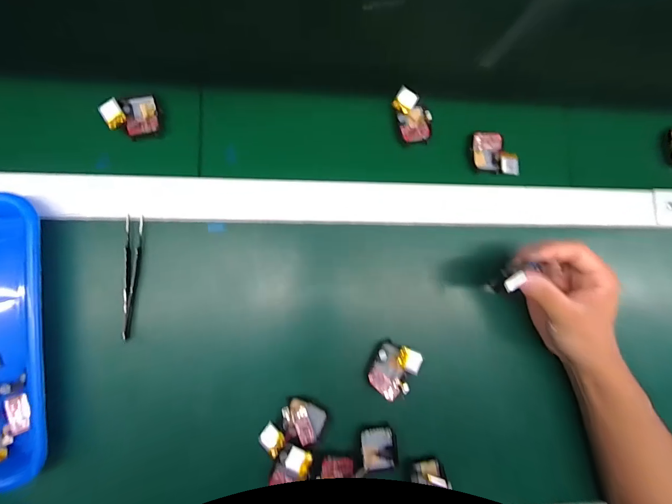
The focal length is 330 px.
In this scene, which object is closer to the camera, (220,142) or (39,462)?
(39,462)

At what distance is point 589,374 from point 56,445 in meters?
0.480

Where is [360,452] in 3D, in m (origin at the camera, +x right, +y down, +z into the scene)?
(0.024, 0.196, 0.319)

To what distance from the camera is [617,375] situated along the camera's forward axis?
0.296 m

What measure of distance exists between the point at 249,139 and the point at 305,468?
505mm

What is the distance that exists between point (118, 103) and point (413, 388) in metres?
0.415

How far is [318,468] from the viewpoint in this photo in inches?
12.25

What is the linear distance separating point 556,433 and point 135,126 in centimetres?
52.6

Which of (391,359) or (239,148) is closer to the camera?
(391,359)

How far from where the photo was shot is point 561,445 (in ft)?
1.111

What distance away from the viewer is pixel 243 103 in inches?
22.19

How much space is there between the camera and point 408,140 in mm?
351

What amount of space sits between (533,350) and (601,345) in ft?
0.212

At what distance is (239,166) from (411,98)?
34.9 cm

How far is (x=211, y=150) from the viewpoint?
1.792 feet

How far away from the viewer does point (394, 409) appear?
1.115ft

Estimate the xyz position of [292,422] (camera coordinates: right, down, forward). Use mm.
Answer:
(-41, 161, 309)

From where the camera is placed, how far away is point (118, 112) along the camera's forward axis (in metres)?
0.314

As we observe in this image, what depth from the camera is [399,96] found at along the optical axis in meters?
0.342

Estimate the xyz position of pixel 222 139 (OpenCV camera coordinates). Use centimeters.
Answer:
(-19.2, -19.0, 55.4)
